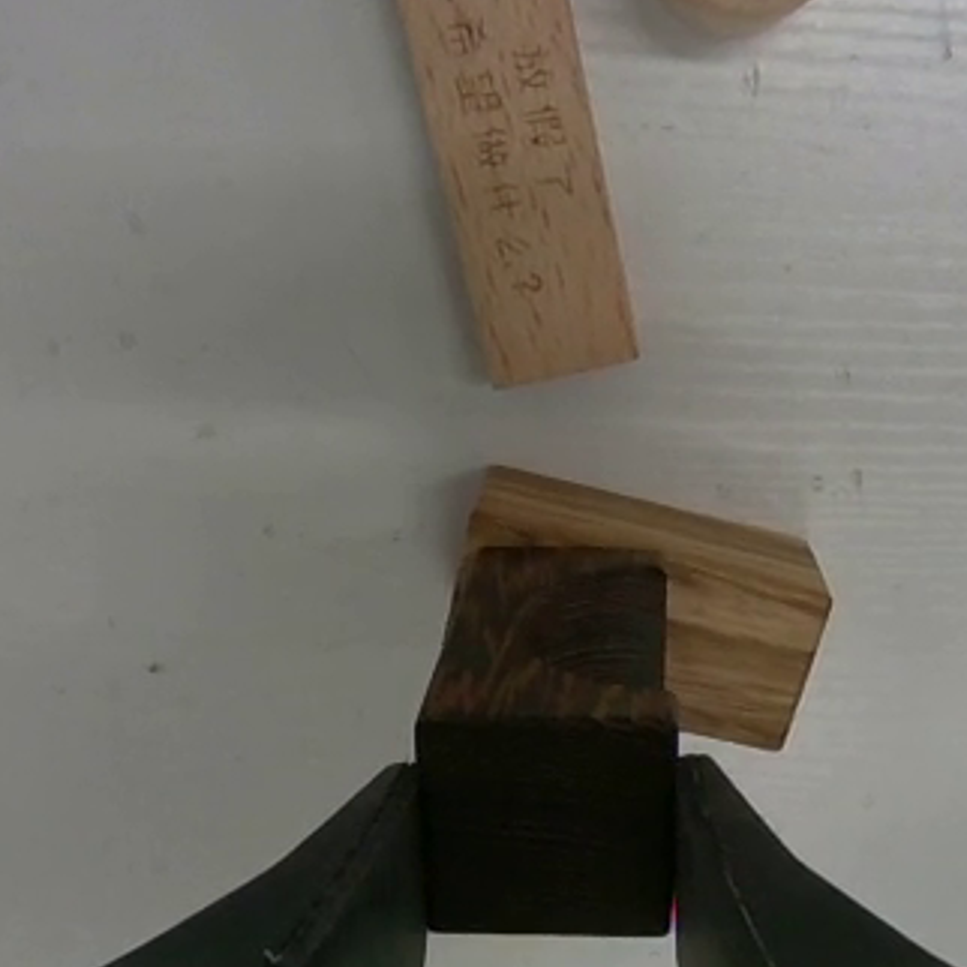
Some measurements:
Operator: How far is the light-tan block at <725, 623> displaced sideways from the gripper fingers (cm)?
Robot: For the light-tan block at <725, 623>: 2.6 cm right.
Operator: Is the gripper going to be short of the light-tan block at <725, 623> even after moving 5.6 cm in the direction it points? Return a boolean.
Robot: false
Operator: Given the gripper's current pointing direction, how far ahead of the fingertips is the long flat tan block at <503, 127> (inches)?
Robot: About 3.6 in along the axis.
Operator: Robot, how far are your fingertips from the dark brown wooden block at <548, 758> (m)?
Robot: Around 0.014 m, I'd say.
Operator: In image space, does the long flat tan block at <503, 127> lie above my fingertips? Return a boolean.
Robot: True.
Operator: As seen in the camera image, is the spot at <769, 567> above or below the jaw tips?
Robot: The spot at <769, 567> appears above the jaw tips in the camera image.
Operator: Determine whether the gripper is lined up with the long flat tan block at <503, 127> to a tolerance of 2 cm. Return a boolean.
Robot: false
